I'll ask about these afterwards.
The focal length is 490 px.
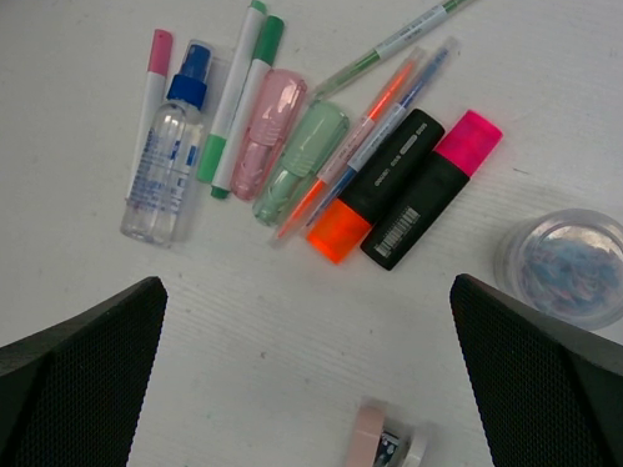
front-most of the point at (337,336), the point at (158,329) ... the point at (158,329)
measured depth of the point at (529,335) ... 10 centimetres
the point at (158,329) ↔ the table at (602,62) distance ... 29 centimetres
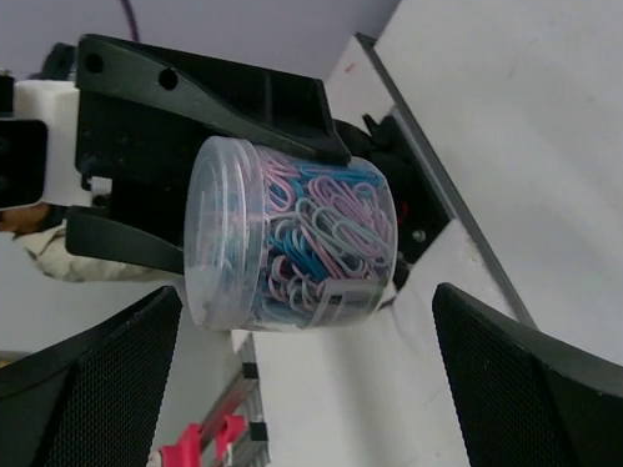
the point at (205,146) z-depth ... 16 centimetres
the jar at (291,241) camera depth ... 13 centimetres
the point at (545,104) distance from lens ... 42 centimetres
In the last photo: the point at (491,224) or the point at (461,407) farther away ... the point at (491,224)
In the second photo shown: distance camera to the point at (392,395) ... 54 centimetres
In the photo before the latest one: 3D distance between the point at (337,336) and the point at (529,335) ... 22 centimetres
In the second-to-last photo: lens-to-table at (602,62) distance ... 28 centimetres
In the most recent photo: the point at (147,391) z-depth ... 11 centimetres
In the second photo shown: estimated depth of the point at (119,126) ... 21 centimetres
